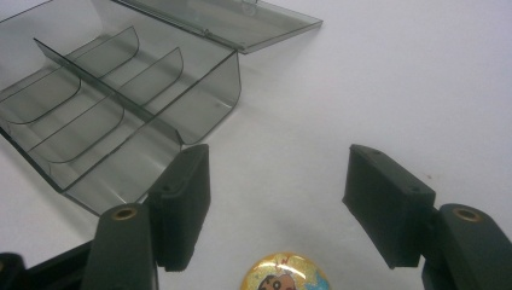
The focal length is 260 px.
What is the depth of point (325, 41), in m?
0.24
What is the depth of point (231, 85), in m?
0.18
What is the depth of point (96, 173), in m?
0.12
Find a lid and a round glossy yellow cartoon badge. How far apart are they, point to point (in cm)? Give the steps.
Lid: at (248, 24), depth ≈ 26.6 cm
Round glossy yellow cartoon badge: at (283, 271), depth ≈ 12.7 cm
Gap in the image plane ≈ 18.5 cm
Depth gap = 26.6 - 12.7 = 13.9 cm
Distance = √(gap in the image plane² + depth gap²) = √(18.5² + 13.9²) = 23.1 cm
